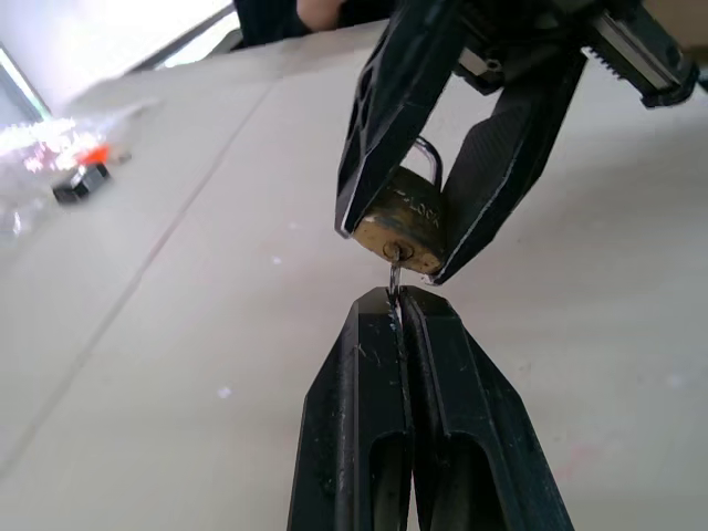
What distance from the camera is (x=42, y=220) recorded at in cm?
38.1

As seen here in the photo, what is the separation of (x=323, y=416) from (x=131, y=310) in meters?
0.24

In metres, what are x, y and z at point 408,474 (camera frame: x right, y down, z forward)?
(0.008, 0.029, 0.061)

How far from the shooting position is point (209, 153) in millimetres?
408

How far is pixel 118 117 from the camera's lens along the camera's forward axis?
0.54 metres

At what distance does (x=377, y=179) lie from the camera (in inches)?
3.78

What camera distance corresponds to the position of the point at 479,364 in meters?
0.07

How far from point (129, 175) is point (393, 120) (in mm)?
395

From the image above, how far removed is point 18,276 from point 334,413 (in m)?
0.36

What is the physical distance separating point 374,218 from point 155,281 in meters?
0.23

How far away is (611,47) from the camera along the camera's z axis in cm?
11.2

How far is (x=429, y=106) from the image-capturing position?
9.2 cm

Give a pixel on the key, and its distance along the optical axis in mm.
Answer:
(394, 271), 105 mm

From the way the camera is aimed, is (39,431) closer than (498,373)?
No

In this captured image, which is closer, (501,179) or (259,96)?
(501,179)

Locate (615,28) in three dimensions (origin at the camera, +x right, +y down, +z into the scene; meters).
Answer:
(0.066, -0.060, 0.108)

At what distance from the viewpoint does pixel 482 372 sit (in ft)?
0.22

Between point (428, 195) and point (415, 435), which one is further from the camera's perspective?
point (428, 195)
